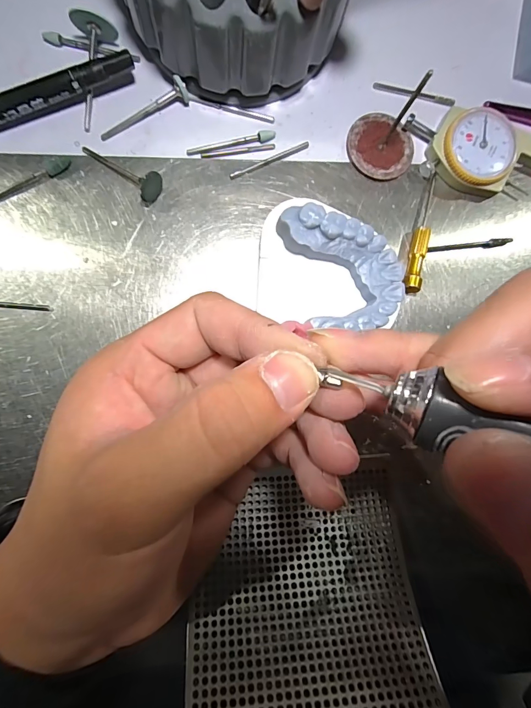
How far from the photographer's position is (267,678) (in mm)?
139

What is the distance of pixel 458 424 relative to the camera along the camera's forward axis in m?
0.078

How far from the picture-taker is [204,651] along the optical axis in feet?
0.470

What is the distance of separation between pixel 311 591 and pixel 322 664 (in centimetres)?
2.5

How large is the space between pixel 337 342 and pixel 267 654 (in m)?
0.132

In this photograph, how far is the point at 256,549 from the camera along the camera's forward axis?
16.2 centimetres

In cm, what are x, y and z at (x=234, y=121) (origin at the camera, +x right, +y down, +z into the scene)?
(-1.6, -11.7, 18.0)

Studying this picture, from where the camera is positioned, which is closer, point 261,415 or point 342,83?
point 261,415

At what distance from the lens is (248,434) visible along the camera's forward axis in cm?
8.5

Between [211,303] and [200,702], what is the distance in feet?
0.483

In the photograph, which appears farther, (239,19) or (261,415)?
(239,19)

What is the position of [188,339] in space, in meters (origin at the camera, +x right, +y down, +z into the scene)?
(-0.026, -0.005, 0.119)

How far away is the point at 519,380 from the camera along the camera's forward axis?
70mm

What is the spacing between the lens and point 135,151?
0.176 metres

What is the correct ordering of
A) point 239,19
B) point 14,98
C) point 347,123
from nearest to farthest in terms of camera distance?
point 239,19 < point 14,98 < point 347,123

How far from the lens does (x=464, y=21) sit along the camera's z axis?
195 millimetres

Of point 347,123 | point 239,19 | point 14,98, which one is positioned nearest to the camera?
point 239,19

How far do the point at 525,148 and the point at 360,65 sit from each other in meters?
0.097

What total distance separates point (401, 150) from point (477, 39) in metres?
0.080

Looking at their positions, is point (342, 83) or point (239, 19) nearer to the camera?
point (239, 19)

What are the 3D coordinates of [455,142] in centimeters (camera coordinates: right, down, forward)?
(9.5, -10.6, 17.9)

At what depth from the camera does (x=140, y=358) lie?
0.117 metres

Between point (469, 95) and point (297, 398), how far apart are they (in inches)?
8.10
